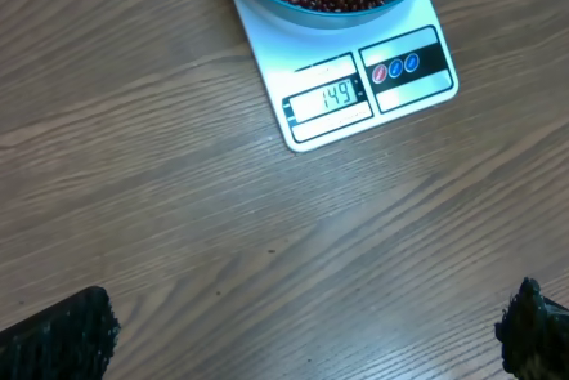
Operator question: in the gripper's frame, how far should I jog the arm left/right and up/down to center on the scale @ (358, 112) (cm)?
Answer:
Right: 3.3 centimetres / down: 3.9 centimetres
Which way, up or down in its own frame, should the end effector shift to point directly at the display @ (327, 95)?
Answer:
Down
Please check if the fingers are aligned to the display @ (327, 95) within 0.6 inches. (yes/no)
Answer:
No
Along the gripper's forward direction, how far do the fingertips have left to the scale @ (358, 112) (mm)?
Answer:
Approx. 252 millimetres
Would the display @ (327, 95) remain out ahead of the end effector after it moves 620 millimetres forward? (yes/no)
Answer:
No
